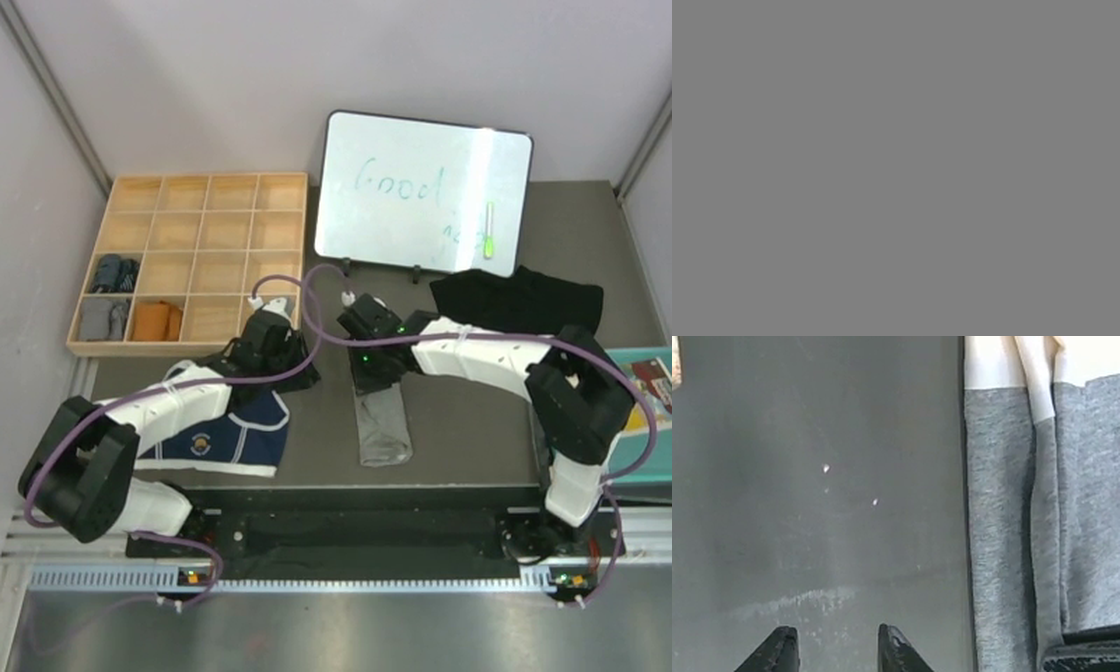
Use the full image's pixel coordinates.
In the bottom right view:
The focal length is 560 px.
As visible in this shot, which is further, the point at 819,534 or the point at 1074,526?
the point at 1074,526

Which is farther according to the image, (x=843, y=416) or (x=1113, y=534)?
(x=1113, y=534)

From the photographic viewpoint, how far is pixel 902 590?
0.200 m

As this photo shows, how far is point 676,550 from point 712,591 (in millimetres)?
17

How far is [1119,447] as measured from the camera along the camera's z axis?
0.751ft

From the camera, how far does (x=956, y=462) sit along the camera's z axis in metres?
0.204

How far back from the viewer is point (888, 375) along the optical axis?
7.29 inches

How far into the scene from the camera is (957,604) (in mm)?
214

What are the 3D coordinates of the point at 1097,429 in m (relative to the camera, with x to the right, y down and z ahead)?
(0.074, -0.027, 0.222)

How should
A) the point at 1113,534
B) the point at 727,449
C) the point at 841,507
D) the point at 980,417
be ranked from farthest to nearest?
1. the point at 1113,534
2. the point at 980,417
3. the point at 841,507
4. the point at 727,449

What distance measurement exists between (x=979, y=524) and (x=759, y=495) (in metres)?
0.085

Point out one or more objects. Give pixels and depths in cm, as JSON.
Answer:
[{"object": "grey strip", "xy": [1084, 509], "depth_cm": 22.0}]

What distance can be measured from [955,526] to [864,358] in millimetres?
68

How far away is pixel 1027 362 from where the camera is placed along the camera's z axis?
0.211 metres

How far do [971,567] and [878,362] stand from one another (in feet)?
0.269

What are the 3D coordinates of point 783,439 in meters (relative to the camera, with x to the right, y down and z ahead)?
(-0.034, -0.019, 0.170)

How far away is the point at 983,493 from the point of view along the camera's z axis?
0.211 meters

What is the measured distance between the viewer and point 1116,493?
229 millimetres
